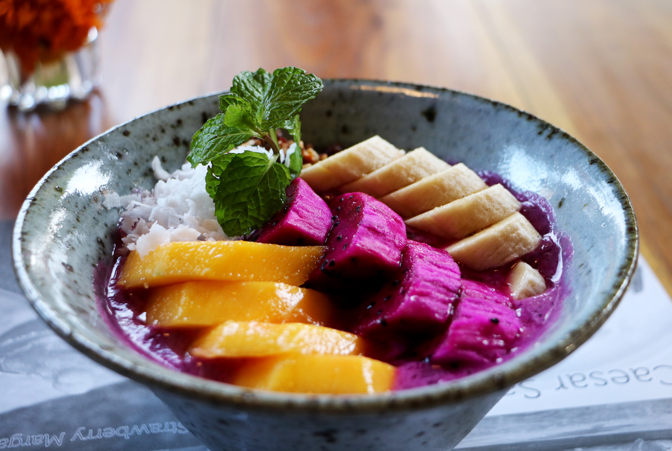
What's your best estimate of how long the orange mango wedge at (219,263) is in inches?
2.3 in

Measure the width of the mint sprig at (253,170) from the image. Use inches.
1.4 in

